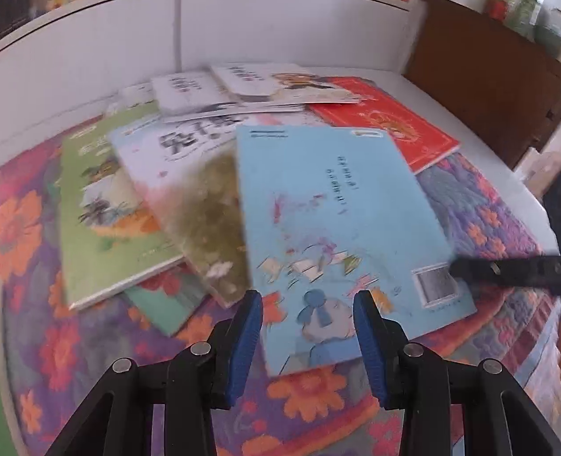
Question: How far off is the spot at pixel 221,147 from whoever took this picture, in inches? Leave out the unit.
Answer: 9.4

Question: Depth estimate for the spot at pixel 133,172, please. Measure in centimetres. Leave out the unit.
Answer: 20.8

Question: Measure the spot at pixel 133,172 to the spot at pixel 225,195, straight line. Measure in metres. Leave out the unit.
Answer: 0.089

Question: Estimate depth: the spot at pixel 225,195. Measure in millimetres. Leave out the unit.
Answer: 206

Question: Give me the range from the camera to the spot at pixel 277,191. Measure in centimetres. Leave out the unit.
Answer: 20.9

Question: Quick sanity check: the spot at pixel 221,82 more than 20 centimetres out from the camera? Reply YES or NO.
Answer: YES

